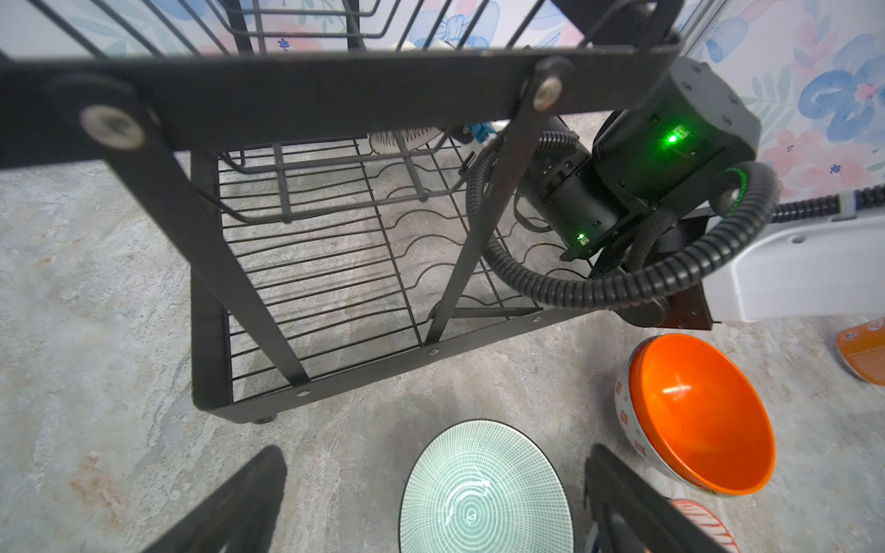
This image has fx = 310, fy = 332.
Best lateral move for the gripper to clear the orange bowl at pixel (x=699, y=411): left.
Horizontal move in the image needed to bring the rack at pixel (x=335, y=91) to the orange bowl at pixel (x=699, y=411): right.
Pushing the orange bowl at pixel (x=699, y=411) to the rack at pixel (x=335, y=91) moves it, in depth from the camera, closer
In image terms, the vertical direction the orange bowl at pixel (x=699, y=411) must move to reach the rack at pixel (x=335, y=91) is up.
